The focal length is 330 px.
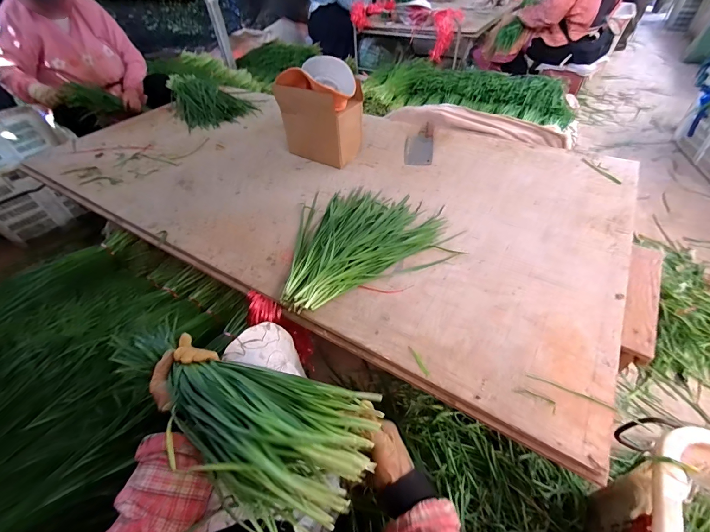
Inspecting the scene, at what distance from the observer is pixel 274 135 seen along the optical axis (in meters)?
1.20

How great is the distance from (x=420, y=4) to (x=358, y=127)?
155.6 centimetres

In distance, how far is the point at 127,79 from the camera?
153.1cm

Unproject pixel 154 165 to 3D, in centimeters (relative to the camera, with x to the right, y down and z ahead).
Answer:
(-66.1, -33.1, 108.1)

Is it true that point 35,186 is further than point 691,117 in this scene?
No

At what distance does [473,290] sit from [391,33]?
7.312ft

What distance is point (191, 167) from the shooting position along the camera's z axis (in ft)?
3.47

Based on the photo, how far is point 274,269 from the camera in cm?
73.4

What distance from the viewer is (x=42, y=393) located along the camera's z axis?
0.60 m

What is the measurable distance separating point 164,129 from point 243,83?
3.183 feet

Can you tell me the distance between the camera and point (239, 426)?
35.9cm

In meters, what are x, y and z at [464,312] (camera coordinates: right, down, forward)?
(0.208, 0.088, 0.620)

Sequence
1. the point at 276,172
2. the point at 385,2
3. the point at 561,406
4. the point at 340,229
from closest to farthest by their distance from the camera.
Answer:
the point at 561,406, the point at 340,229, the point at 276,172, the point at 385,2

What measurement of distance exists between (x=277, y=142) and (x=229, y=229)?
478 millimetres

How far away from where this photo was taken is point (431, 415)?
0.82 meters

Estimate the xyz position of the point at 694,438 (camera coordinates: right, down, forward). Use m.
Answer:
(0.505, 0.257, 0.486)

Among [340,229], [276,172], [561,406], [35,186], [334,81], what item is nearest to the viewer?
[561,406]

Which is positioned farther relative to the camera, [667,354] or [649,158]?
[649,158]

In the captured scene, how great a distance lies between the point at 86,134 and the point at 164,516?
1533mm

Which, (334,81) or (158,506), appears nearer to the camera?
(158,506)

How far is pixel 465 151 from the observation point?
3.398ft

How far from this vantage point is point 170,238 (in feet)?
2.67

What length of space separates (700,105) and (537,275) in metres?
1.62
